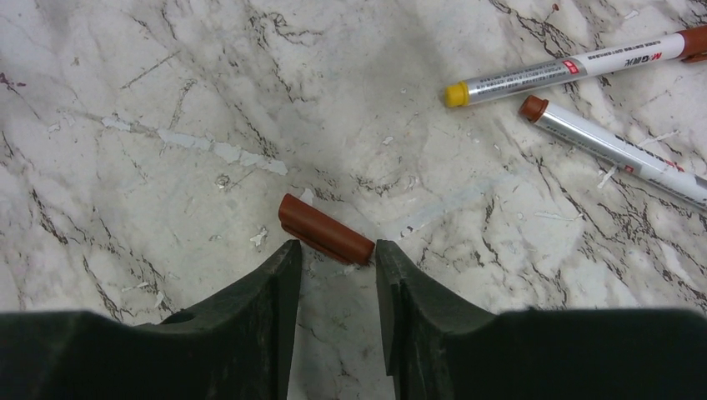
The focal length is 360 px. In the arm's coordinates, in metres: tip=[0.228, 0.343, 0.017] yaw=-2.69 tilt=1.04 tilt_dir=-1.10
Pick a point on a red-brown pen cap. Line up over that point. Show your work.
Red-brown pen cap: at (310, 225)
Where the gripper would land: (339, 247)
Error right in the picture: about -0.011 m
Error up in the picture: about 0.009 m
Picture right, in the arm's axes = (cos(yaw), sin(yaw)) = (cos(-2.69), sin(-2.69)) = (-0.900, -0.436)
Picture up, in the arm's axes = (-sin(yaw), cos(yaw)) = (0.436, -0.900)
Move = error right * picture right + error up * picture up = -0.011 * (-0.900, -0.436) + 0.009 * (0.436, -0.900) = (0.014, -0.003) m
Target = tip + move = (0.228, 0.343) + (0.014, -0.003) = (0.242, 0.340) m
Length of the move = sqrt(0.014^2 + (-0.003)^2) = 0.014 m
Lined up before the move (within 0.02 m)? 0.014 < 0.02, so yes
